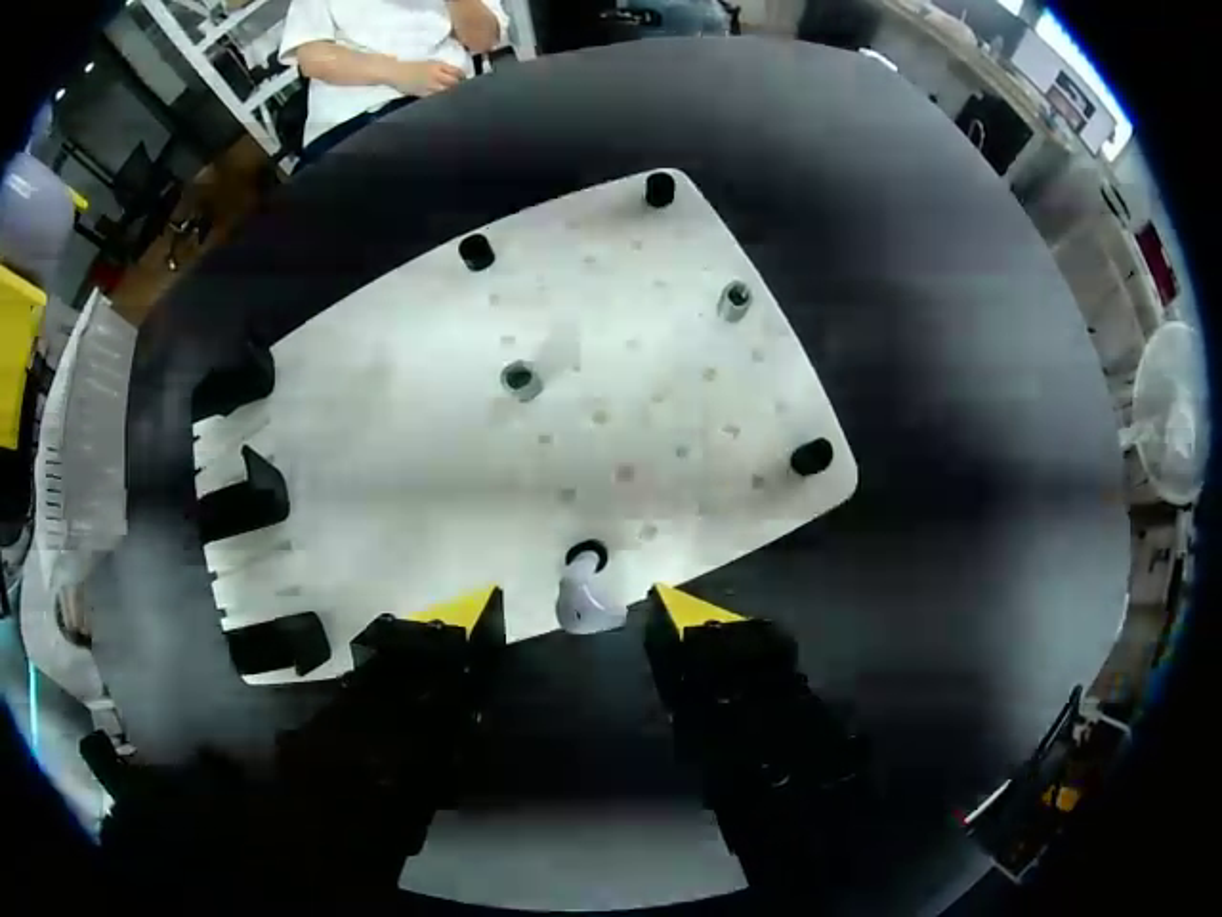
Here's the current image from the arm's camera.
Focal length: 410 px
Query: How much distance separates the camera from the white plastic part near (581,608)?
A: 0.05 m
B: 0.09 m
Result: B
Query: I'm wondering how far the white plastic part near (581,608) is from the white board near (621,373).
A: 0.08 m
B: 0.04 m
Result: A
